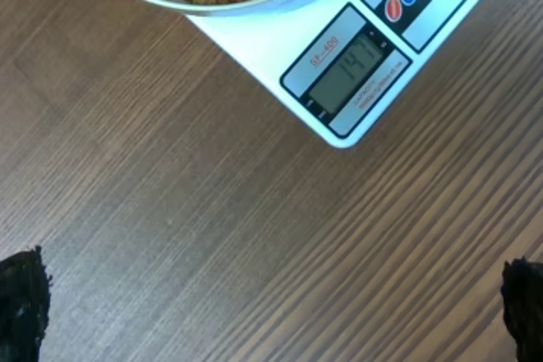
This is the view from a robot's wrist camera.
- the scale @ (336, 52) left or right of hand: right
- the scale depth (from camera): 305 mm
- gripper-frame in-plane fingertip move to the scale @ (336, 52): right by 30 mm, down by 31 mm
